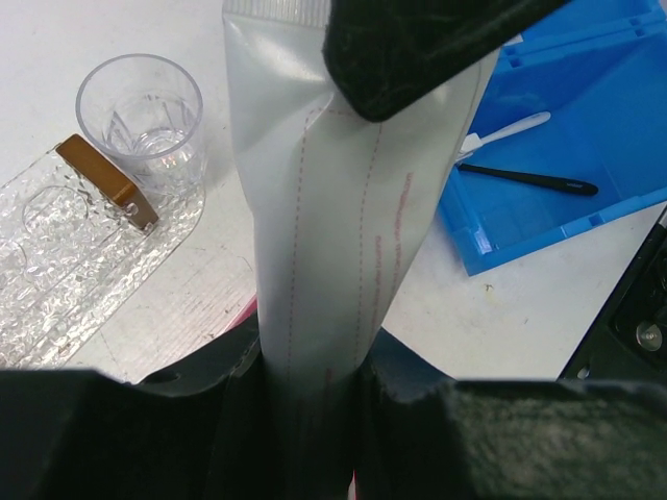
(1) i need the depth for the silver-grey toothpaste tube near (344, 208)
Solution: It's roughly 0.077 m from the lens.
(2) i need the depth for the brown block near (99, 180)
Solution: It's roughly 0.277 m from the lens.
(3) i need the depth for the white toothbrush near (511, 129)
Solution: It's roughly 0.408 m from the lens.
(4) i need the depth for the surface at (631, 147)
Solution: It's roughly 0.416 m from the lens.
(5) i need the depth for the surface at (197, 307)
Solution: It's roughly 0.349 m from the lens.
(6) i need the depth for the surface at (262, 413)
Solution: It's roughly 0.090 m from the lens.
